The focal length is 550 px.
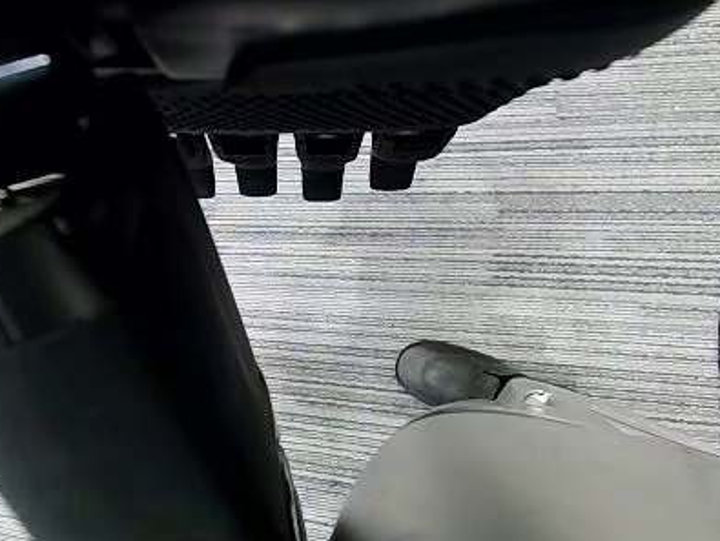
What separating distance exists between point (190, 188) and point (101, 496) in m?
0.038

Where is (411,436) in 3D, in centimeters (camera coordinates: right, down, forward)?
(1.3, 4.3, 14.4)

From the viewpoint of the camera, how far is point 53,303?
0.160ft

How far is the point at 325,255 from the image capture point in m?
0.649

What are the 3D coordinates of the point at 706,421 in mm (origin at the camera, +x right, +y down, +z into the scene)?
(336, 150, 578)

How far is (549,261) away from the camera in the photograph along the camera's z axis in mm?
610

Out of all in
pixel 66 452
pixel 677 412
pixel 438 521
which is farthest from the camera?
pixel 677 412

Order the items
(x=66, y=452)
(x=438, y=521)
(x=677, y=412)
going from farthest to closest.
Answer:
(x=677, y=412) > (x=438, y=521) > (x=66, y=452)

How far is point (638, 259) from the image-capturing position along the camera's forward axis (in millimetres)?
600

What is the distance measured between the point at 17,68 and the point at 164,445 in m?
0.042

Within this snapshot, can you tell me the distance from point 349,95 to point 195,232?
2.7cm

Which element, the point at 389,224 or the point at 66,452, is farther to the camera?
the point at 389,224

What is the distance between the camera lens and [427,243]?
63.2cm

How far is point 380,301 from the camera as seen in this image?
632 mm

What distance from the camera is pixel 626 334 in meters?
0.593

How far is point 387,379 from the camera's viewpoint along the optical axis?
0.619 m

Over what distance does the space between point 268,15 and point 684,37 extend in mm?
694

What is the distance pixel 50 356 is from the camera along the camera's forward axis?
50 millimetres

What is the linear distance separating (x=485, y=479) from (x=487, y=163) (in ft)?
1.784

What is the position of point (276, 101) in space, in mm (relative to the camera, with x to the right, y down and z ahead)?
(-11, -22, 72)

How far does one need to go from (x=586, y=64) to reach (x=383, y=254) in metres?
0.569

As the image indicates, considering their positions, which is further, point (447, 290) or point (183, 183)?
point (447, 290)
